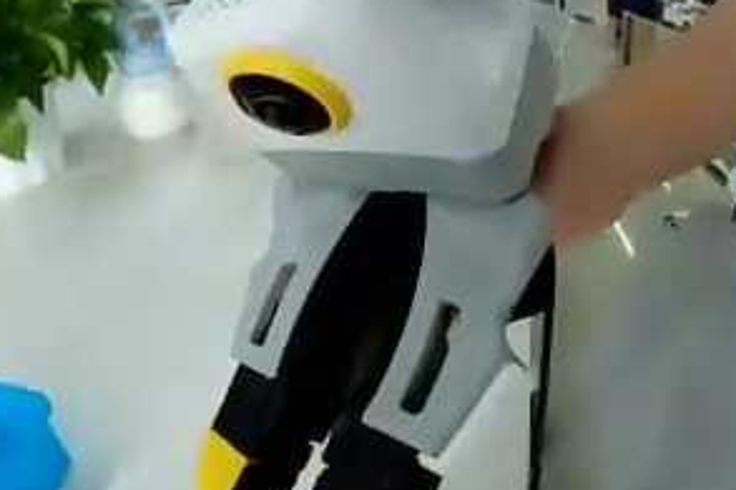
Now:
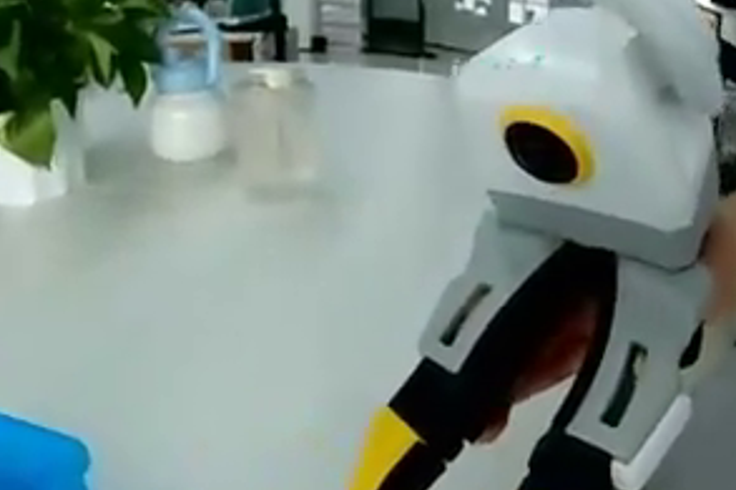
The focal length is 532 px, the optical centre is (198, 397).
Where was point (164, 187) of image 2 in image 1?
[135, 164]
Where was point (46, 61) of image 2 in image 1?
[11, 62]
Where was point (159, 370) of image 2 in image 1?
[124, 331]
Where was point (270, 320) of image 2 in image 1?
[223, 277]
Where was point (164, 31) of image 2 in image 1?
[122, 18]
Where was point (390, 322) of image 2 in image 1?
hidden
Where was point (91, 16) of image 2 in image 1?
[45, 16]
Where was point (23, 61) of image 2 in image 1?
out of view
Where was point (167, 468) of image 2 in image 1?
[128, 414]
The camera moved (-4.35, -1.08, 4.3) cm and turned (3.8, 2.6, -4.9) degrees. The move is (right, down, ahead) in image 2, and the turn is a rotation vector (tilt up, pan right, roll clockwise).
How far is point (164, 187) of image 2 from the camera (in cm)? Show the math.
Match in image 1: (135, 164)
Lens distortion: too large to triangulate
Depth by eye ≈ 59.6 cm
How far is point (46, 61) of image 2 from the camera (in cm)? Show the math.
Match in image 1: (11, 62)
Lens distortion: too large to triangulate
Depth by eye ≈ 46.3 cm
